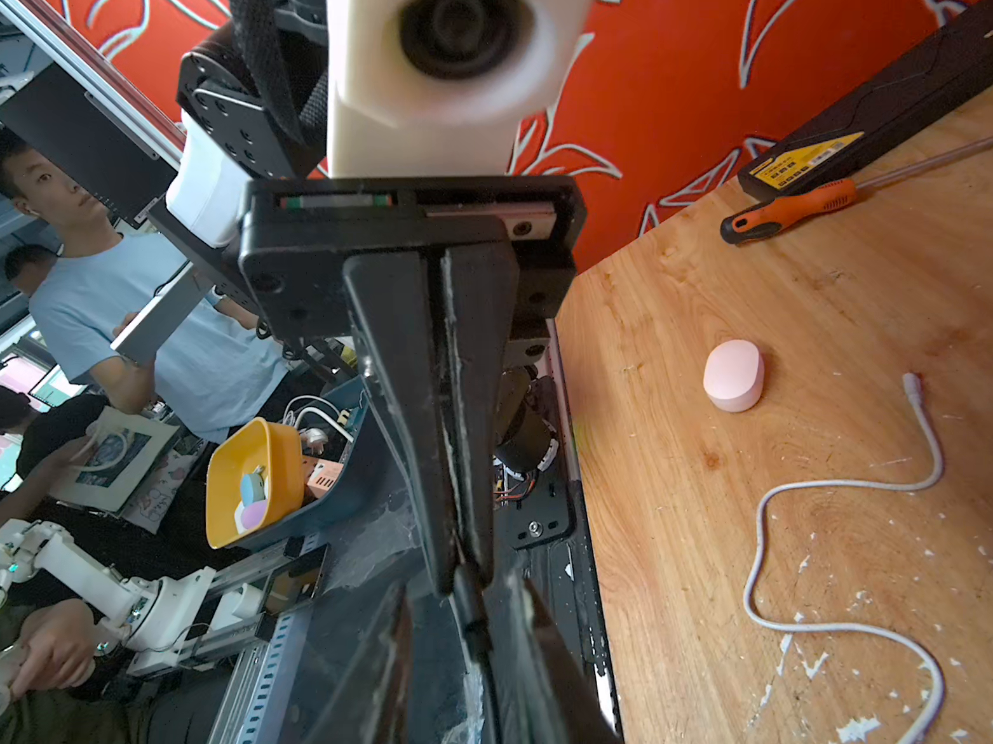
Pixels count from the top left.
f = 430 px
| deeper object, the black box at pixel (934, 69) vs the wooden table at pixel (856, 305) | the black box |
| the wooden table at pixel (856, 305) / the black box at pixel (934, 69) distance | 26cm |
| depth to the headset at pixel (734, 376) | 36cm |
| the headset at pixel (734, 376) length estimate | 6cm |
